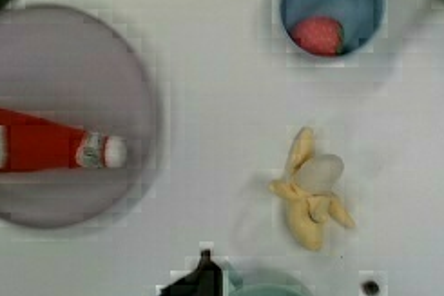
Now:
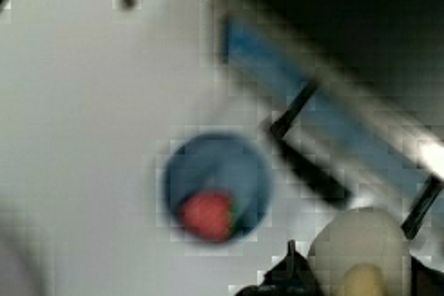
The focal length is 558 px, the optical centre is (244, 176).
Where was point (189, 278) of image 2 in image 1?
out of view
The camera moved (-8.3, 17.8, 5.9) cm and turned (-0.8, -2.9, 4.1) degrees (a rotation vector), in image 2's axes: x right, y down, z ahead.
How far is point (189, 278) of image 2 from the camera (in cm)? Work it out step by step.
Match in image 1: out of view, so can't triangulate
Depth by eye ≈ 55.5 cm
